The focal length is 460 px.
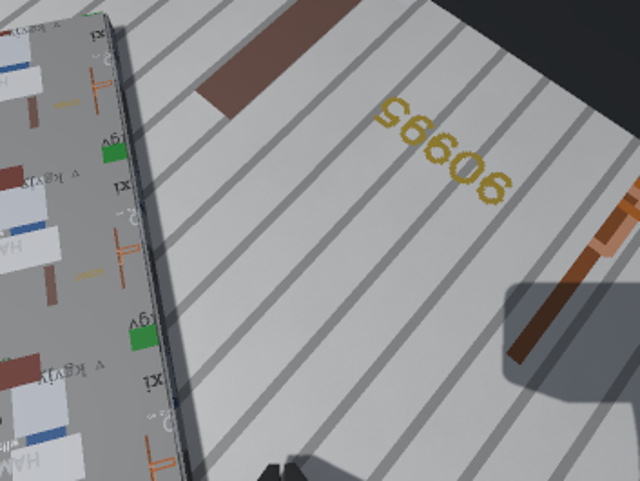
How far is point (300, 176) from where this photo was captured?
15.4 cm

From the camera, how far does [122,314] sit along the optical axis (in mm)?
126

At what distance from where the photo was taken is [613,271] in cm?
15.1

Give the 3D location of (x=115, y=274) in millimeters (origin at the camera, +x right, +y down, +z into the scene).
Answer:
(-60, 10, 129)

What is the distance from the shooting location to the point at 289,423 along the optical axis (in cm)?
12.9

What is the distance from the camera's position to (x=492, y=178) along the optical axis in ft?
0.520

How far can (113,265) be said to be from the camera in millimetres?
130

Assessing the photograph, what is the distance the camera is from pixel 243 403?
0.130 m

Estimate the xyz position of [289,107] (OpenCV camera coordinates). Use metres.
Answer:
(-0.011, -0.046, 0.162)

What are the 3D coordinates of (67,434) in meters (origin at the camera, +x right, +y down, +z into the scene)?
(-0.066, 0.051, 0.115)

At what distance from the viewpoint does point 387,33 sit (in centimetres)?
17.5

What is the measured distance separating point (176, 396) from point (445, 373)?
0.077 metres

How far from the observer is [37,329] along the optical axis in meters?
0.123
